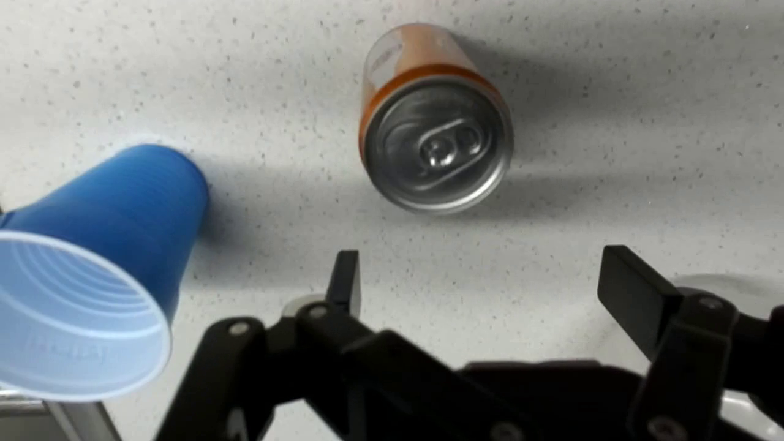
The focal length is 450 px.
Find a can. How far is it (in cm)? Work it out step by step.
Location: (437, 138)
Endpoints: (360, 118), (510, 118)
Apparent size = 510 - 360 = 150 px
Real size: about 5.3 cm
Depth = focal length * real size / apparent size = 450 * 5.3 / 150 = 15.9 cm
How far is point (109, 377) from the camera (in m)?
0.205
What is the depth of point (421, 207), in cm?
17.0
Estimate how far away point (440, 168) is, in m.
0.163
